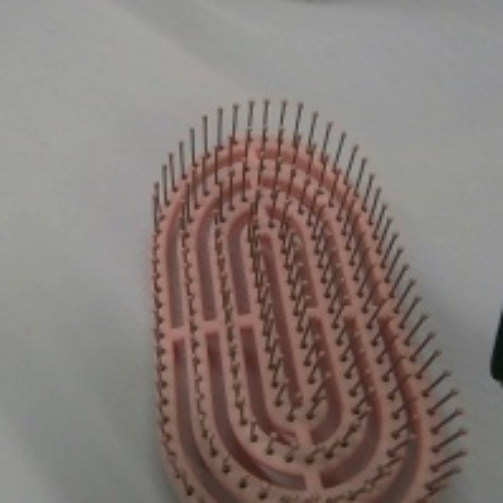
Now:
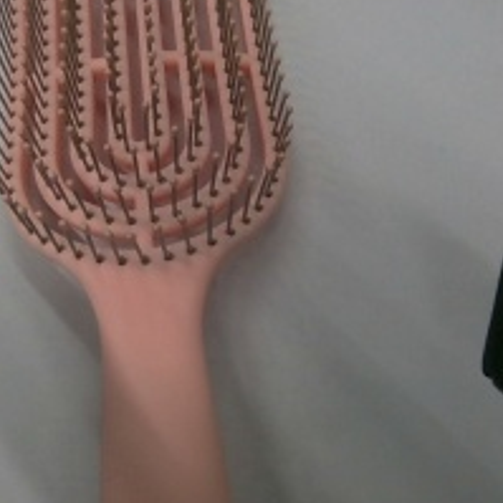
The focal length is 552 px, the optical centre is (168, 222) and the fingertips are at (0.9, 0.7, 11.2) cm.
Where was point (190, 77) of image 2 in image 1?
[336, 336]
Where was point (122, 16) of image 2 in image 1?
[265, 272]
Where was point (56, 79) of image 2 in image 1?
[205, 333]
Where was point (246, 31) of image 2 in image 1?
[379, 284]
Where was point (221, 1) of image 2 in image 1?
[353, 254]
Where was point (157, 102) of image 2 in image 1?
[309, 365]
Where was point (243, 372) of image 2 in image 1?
out of view
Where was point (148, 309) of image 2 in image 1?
out of view
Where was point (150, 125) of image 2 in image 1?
[304, 389]
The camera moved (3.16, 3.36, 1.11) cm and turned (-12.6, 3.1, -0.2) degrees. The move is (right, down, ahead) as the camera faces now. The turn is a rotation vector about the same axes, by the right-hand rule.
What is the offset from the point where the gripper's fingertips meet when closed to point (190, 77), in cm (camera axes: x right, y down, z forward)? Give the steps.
Same point in image 1: (336, 336)
Lens distortion: small
With the camera's turn undone = (336, 336) rotated by (12.6, -3.1, 0.2) degrees = (301, 213)
Disparity in y = 213 − 77 = 136 px
Pixels from centre = 213 − 222 = -9 px
Depth = (focal length × move down − pixels from centre × move ahead) ÷ disparity = (552 × 3.36 − (-9) × 1.11) ÷ 136 = (1854.72 − (-9.99)) ÷ 136 = 1864.71 ÷ 136 = 13.7 cm
Right of the camera = (x − centre x) × depth ÷ focal length = (190 − 168) × 13.7 ÷ 552 = 0.5 cm
Down from the camera = (y − centre y) × depth ÷ focal length = (77 − 222) × 13.7 ÷ 552 = -3.6 cm
Offset = (right, down, depth) − fingertips = (0.5, -3.6, 13.7) − (0.9, 0.7, 11.2) = (-0.4, -4.3, 2.5) cm
Would the fingertips close on that exact spot? no
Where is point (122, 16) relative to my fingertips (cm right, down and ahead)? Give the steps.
Same point in image 1: (265, 272)
Lens distortion: small
With the camera's turn undone = (265, 272) rotated by (12.6, -3.1, 0.2) degrees = (235, 150)
Disparity in y = 150 − 16 = 134 px
Pixels from centre = 150 − 222 = -72 px
Depth = (focal length × move down − pixels from centre × move ahead) ÷ disparity = (552 × 3.36 − (-72) × 1.11) ÷ 134 = (1854.72 − (-79.92)) ÷ 134 = 1934.64 ÷ 134 = 14.4 cm
Right of the camera = (x − centre x) × depth ÷ focal length = (122 − 168) × 14.4 ÷ 552 = -1.2 cm
Down from the camera = (y − centre y) × depth ÷ focal length = (16 − 222) × 14.4 ÷ 552 = -5.4 cm
Offset = (right, down, depth) − fingertips = (-1.2, -5.4, 14.4) − (0.9, 0.7, 11.2) = (-2.1, -6.1, 3.2) cm
Would the fingertips close on that exact spot? no
